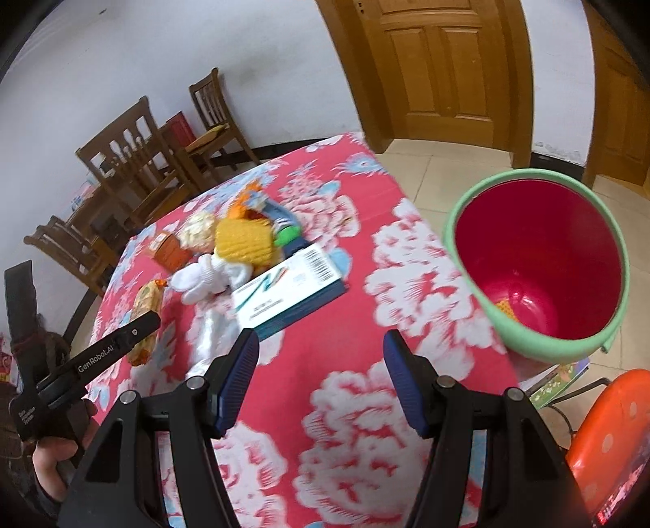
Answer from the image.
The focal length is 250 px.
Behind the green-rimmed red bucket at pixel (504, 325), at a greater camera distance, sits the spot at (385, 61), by 88.2 centimetres.
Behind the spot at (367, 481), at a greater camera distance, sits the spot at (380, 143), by 124.8 centimetres.
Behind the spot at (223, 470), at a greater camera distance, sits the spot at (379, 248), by 8.6 centimetres.
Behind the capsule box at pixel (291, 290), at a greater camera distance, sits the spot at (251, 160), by 179.2 centimetres.
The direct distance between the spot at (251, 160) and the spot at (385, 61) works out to 139.4 centimetres.
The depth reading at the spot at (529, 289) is 35.0 centimetres.
